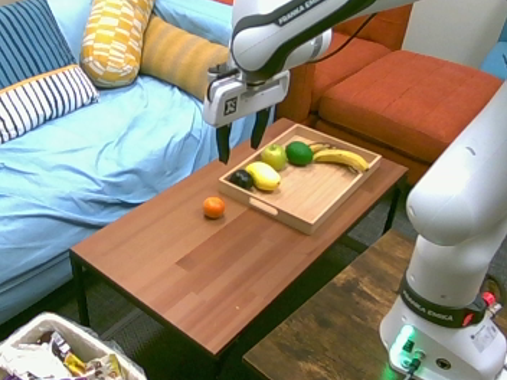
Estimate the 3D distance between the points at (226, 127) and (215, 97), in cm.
8.0
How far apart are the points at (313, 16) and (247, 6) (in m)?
0.18
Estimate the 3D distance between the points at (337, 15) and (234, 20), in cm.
24.5
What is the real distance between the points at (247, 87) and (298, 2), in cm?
25.4
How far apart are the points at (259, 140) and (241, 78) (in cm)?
17.9
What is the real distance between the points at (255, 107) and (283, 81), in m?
0.08
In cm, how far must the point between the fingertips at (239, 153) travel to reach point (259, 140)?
4.9
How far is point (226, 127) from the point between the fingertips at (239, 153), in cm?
10.2
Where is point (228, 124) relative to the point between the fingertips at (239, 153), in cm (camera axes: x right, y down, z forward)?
-3.0, -4.9, -8.7
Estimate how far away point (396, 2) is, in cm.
75.3
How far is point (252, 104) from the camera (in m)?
1.06
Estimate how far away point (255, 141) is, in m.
1.15
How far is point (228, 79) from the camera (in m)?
1.01
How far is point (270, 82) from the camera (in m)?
1.07
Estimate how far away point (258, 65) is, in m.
0.86
